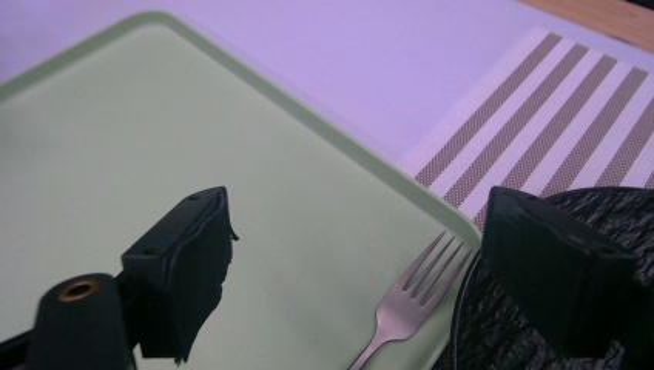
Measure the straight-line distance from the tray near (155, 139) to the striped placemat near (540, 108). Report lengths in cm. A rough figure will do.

29 cm

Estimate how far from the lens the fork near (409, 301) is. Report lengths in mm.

182 mm

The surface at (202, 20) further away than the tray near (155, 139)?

yes

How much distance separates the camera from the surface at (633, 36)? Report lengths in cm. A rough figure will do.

30 cm

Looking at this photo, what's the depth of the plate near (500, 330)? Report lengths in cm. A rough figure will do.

16 cm

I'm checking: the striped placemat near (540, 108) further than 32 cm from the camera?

no

